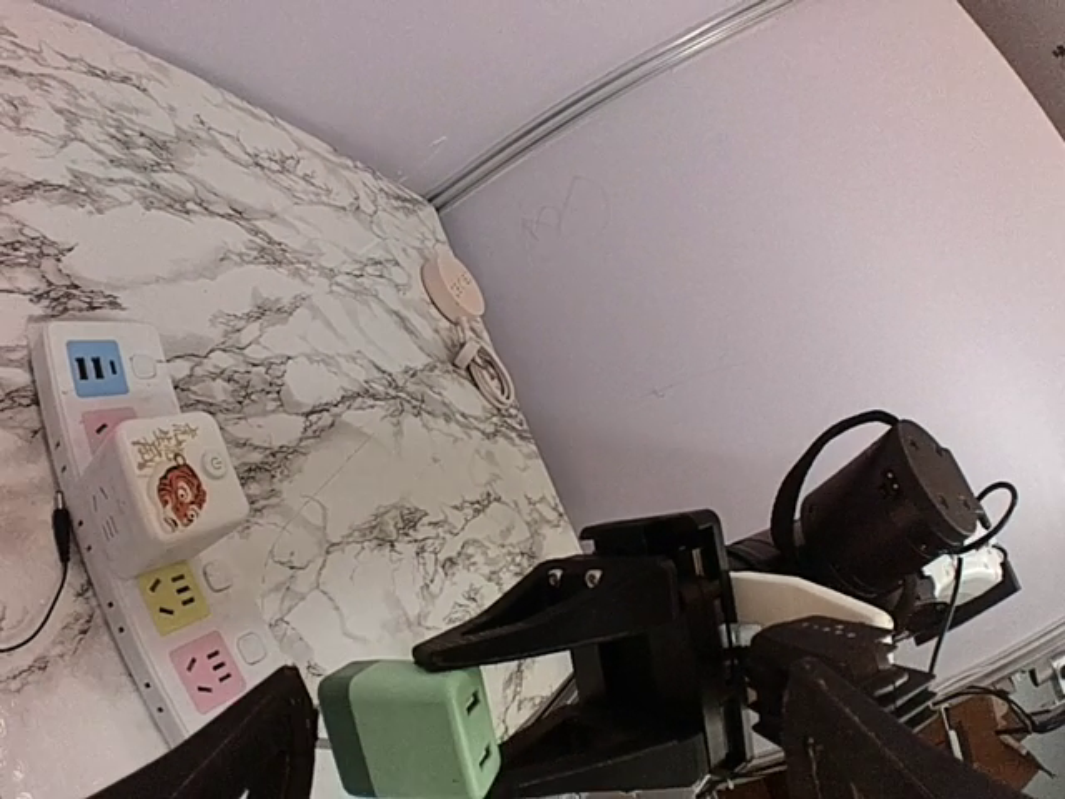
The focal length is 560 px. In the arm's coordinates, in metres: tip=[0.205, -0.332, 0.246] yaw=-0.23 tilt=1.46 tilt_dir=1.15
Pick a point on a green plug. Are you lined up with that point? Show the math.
Green plug: pixel (411, 733)
Spot straight below the gripper: (114, 758)
Error right in the picture ≈ 0.023 m
Error up in the picture ≈ 0.012 m
Picture right, in the arm's axes = (cos(yaw), sin(yaw)) = (cos(-0.23), sin(-0.23)) = (0.974, -0.228)
Picture up, in the arm's axes = (-sin(yaw), cos(yaw)) = (0.228, 0.974)
Move = error right × picture right + error up × picture up = 0.023 × (0.974, -0.228) + 0.012 × (0.228, 0.974) = (0.025, 0.006) m
New position = tip + move = (0.205, -0.332) + (0.025, 0.006) = (0.230, -0.326) m
Distance to move = √(0.025² + 0.006²) = 0.026 m
Lined up (within 0.02 m)? 0.026 ≥ 0.02, so no
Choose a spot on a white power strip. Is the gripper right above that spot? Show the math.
White power strip: pixel (193, 640)
Spot straight below the gripper: (114, 758)
Error right in the picture ≈ 0.009 m
Error up in the picture ≈ 0.069 m
Picture right, in the arm's axes = (cos(yaw), sin(yaw)) = (cos(-0.23), sin(-0.23)) = (0.974, -0.228)
Picture up, in the arm's axes = (-sin(yaw), cos(yaw)) = (0.228, 0.974)
Move = error right × picture right + error up × picture up = 0.009 × (0.974, -0.228) + 0.069 × (0.228, 0.974) = (0.024, 0.065) m
New position = tip + move = (0.205, -0.332) + (0.024, 0.065) = (0.229, -0.267) m
Distance to move = √(0.024² + 0.065²) = 0.069 m
Lined up (within 0.02 m)? 0.069 ≥ 0.02, so no
